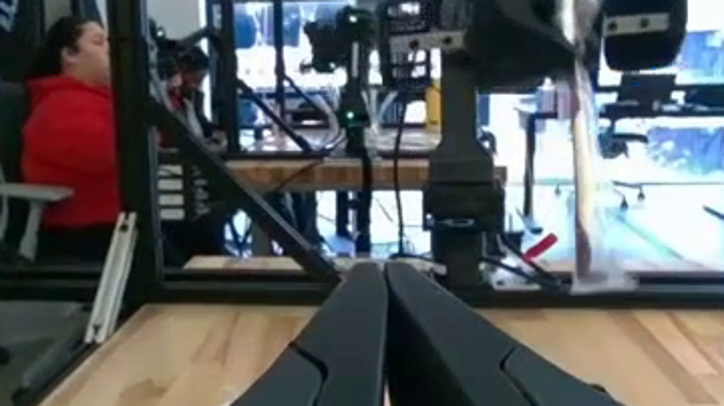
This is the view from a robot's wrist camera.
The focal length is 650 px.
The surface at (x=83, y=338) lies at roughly 637 mm from the camera.
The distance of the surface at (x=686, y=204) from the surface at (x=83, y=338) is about 4426 mm.
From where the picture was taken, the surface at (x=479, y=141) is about 681 mm away.
